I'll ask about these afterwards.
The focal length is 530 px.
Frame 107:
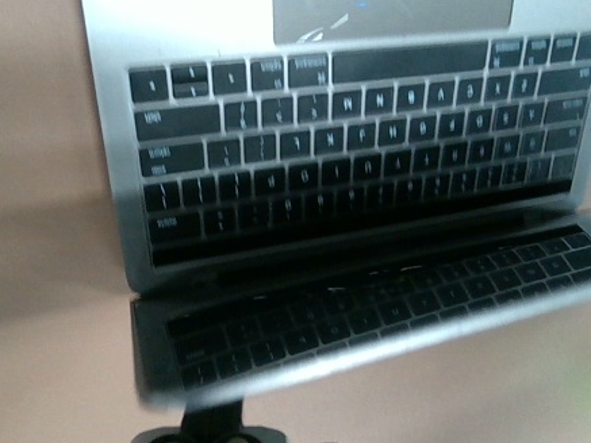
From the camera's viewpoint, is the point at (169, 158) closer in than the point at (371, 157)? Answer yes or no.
Yes.
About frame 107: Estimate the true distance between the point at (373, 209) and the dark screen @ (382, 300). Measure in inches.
2.2 inches.
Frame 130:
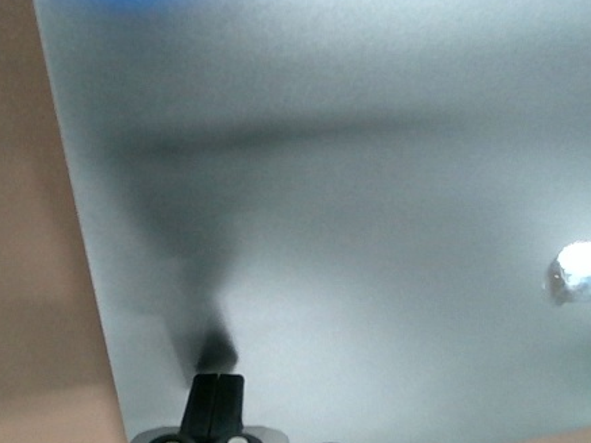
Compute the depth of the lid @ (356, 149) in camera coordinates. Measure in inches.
5.8 inches.
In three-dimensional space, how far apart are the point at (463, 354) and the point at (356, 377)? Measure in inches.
1.7 inches.
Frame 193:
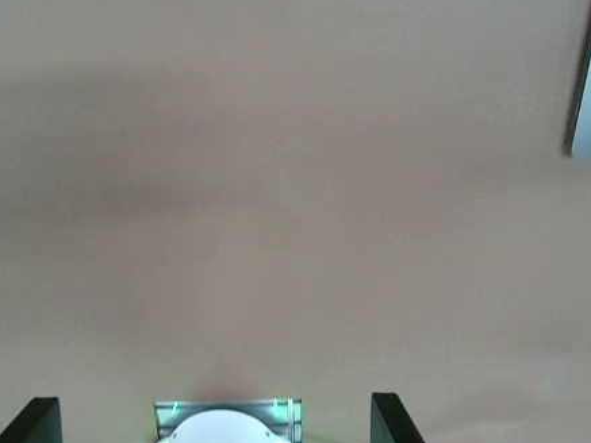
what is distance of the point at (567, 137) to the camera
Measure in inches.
21.8 inches.
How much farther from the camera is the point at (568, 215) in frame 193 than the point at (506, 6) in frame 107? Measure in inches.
12.3 inches.
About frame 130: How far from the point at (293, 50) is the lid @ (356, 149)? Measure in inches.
1.3 inches.
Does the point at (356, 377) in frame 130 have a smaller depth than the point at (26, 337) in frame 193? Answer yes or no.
Yes.
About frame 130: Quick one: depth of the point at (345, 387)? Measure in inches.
7.7 inches.
